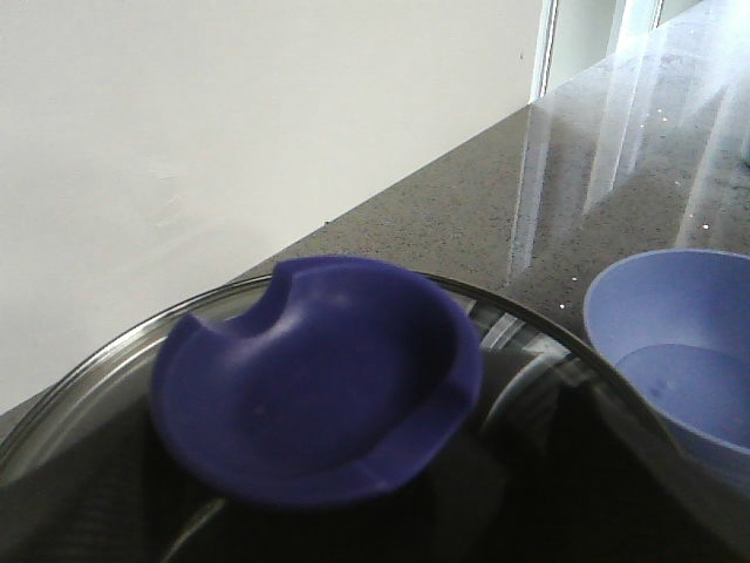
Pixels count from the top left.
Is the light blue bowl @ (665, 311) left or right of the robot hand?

right

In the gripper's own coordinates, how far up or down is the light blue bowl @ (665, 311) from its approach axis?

8.5 cm down

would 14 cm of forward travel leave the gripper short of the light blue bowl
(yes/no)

Yes

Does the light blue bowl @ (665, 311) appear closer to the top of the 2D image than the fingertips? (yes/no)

Yes

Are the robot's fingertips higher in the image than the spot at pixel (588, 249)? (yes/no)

No

